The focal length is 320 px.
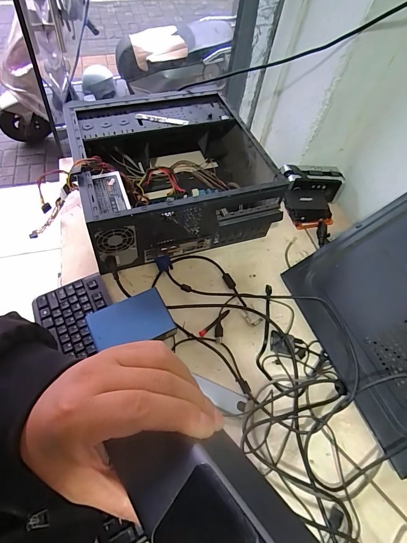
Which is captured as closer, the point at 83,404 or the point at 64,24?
the point at 83,404

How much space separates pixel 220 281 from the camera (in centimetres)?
70.6

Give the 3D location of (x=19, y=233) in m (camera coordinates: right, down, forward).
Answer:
(-0.975, -0.206, 1.588)

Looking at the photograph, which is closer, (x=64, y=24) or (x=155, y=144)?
(x=155, y=144)

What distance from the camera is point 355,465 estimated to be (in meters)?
0.552

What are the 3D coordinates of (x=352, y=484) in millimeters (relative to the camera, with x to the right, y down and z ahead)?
(222, 319, 535)

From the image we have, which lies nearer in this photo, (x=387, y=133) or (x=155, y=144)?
(x=387, y=133)

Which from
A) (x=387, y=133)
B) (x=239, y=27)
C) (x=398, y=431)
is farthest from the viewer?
(x=239, y=27)

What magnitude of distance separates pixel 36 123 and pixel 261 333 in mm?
1824

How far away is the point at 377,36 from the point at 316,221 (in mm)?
377

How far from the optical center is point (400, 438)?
0.542m

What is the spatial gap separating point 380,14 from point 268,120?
1.240 feet

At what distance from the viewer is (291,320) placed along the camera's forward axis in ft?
2.168

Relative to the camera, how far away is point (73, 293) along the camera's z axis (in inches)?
24.60

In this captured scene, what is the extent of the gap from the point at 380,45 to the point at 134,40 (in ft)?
4.779

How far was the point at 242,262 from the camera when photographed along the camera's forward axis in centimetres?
74.0

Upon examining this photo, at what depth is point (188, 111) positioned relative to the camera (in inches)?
29.87

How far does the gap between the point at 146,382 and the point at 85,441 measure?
1.78 inches

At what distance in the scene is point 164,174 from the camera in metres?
0.819

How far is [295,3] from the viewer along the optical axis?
2.185 feet

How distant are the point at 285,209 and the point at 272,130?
255 mm

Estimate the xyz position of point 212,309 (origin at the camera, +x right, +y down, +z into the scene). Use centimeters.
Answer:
(1.6, 7.3, 65.9)

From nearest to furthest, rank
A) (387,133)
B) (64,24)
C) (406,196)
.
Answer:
(406,196) → (387,133) → (64,24)
